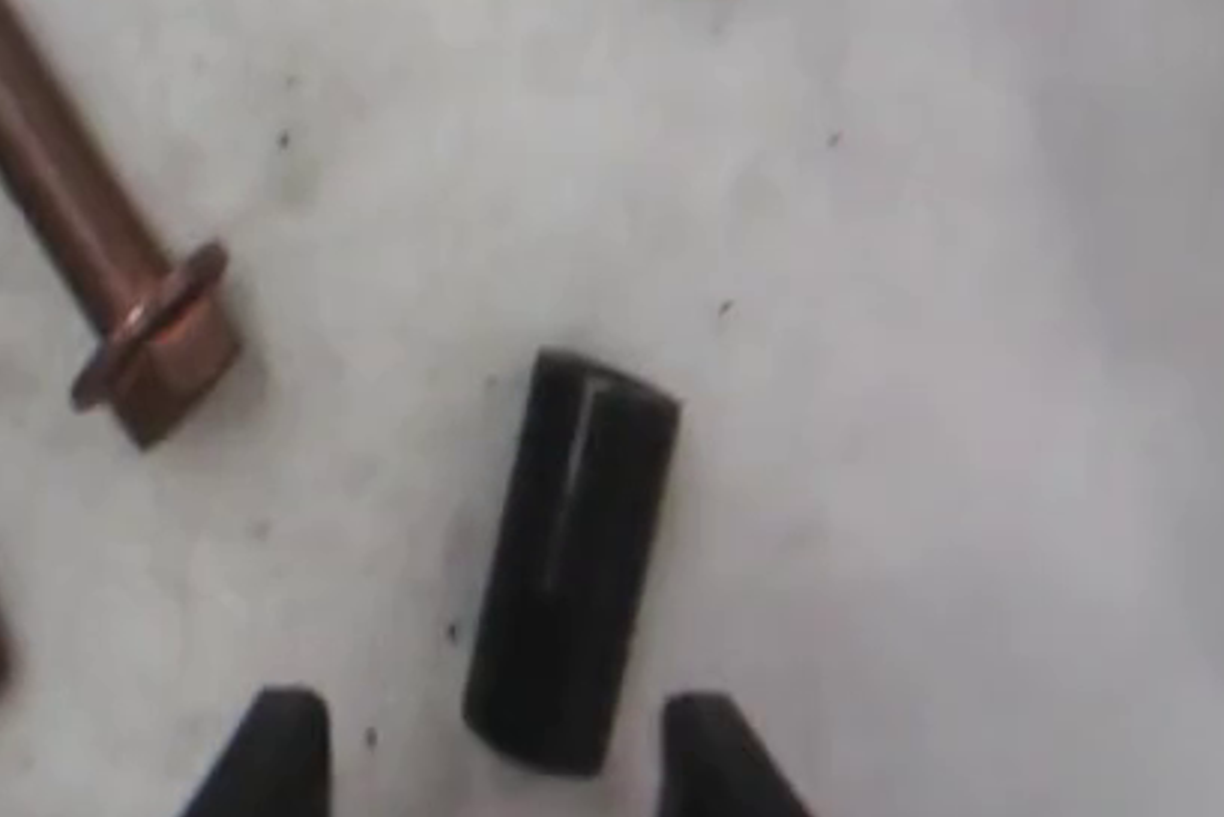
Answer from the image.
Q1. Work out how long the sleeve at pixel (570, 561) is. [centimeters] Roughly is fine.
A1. 4cm

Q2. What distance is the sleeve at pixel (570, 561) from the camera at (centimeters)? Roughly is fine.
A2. 15cm

